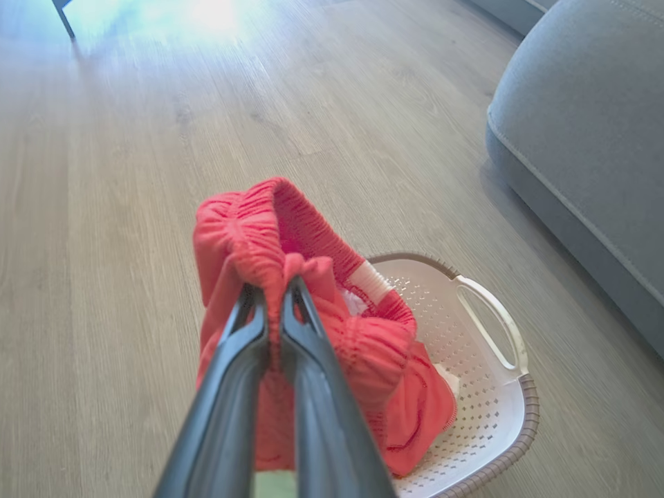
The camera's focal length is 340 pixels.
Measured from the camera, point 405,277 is 44 centimetres away.
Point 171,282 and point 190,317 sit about 7 centimetres from each other.
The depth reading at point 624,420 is 49 centimetres.
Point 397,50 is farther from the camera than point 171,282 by 37 centimetres.
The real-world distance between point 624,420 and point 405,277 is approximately 36 centimetres.
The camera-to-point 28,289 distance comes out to 51 centimetres.
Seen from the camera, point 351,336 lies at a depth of 11 centimetres.
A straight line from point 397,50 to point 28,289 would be 101 centimetres long.
